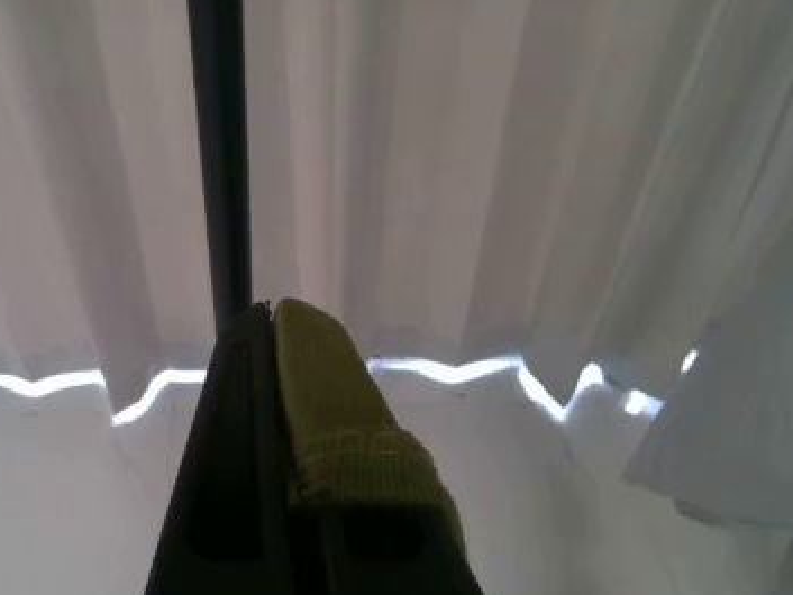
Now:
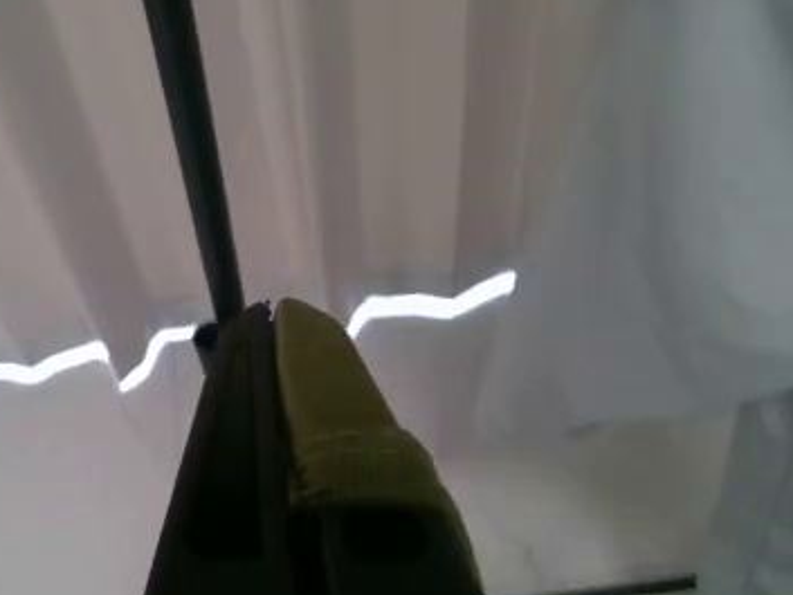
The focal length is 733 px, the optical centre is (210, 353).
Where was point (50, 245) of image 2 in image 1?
[68, 267]
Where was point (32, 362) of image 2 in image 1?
[33, 377]
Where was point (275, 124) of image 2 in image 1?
[308, 181]
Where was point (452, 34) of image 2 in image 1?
[496, 119]
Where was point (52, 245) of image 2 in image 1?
[70, 268]
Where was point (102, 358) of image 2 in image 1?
[100, 384]
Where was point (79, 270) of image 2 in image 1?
[93, 295]
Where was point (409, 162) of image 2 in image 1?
[436, 235]
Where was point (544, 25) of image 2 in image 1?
[589, 123]
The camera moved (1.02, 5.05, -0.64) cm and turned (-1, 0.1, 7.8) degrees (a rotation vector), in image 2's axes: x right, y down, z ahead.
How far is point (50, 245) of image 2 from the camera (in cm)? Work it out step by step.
Match in image 1: (68, 267)
Lens distortion: small
With the camera's turn undone = (68, 267) rotated by (1, -0.1, -7.8) degrees = (55, 274)
Disparity in y = 274 - 245 = 29 px
Pixels from centre = 274 - 353 = -79 px
Depth = (focal length * move down - pixels from centre * move ahead) / disparity = (733 * 5.05 - (-79) * (-0.64)) / 29 = (3701.65 - 50.56) / 29 = 3651.09 / 29 = 125.9 cm
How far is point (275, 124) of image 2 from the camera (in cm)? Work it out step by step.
Match in image 1: (308, 181)
Lens distortion: small
With the camera's turn undone = (308, 181) rotated by (1, -0.1, -7.8) degrees = (282, 156)
Disparity in y = 156 - 124 = 32 px
Pixels from centre = 156 - 353 = -197 px
Depth = (focal length * move down - pixels from centre * move ahead) / disparity = (733 * 5.05 - (-197) * (-0.64)) / 32 = (3701.65 - 126.08) / 32 = 3575.57 / 32 = 111.7 cm
